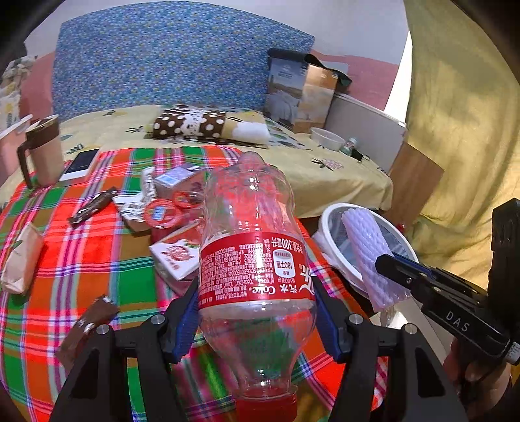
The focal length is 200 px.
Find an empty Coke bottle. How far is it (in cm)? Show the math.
Location: (253, 234)
Edges: (198, 287), (313, 287)
Apparent span = 313 - 198 = 115 px
Real span ~ 5.8 cm
Depth = focal length * real span / apparent span = 200 * 5.8 / 115 = 10.1 cm
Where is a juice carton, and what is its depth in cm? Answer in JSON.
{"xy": [175, 256], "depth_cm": 17.2}
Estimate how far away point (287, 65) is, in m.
0.967
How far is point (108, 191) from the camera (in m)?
0.236
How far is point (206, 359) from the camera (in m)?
0.138
